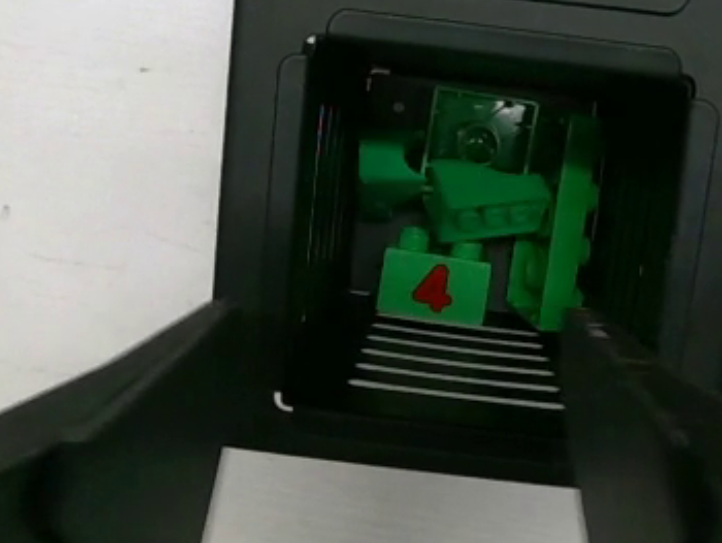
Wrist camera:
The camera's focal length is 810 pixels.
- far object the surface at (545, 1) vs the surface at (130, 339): The surface at (130, 339).
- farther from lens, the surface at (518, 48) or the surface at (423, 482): The surface at (423, 482).
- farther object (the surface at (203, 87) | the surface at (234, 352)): The surface at (203, 87).
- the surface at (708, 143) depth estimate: 15.2cm.
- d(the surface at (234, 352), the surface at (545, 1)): 8.8cm.
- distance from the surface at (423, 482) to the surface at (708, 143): 19.4cm.
